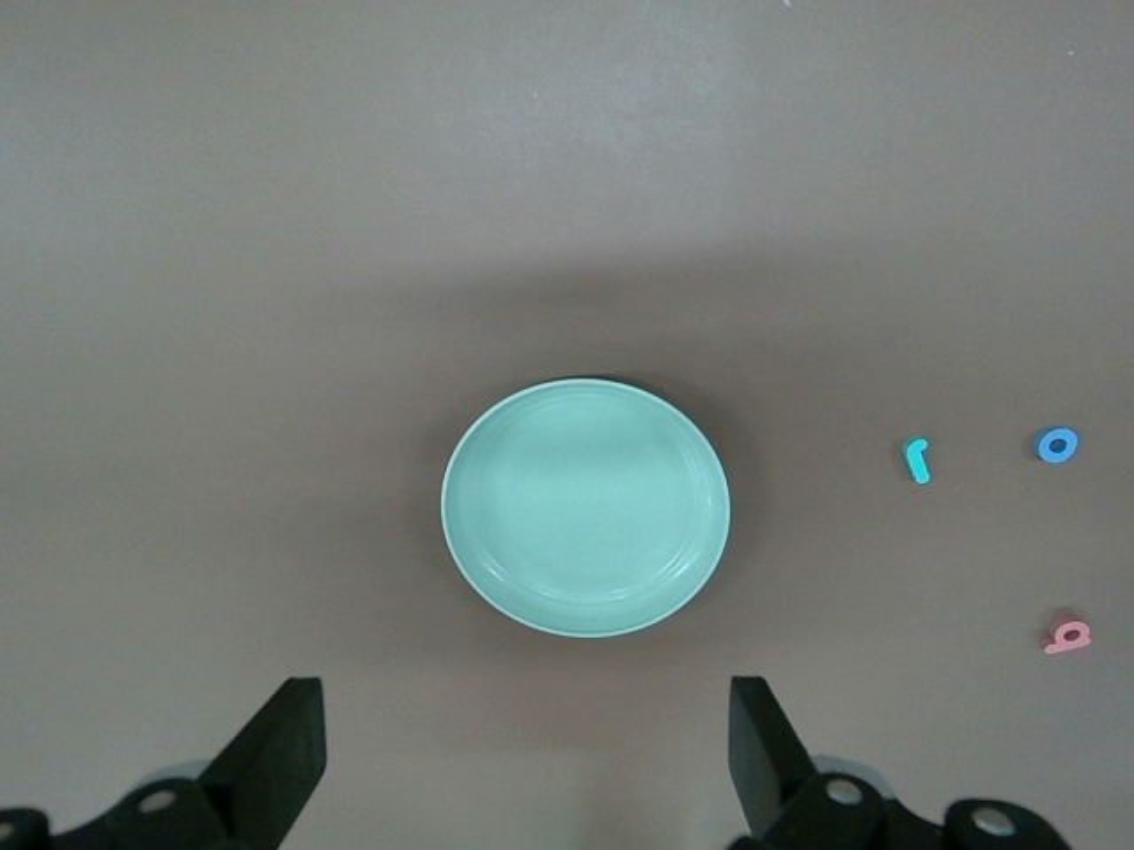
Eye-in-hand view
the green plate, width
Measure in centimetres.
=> It's about 19.9 cm across.
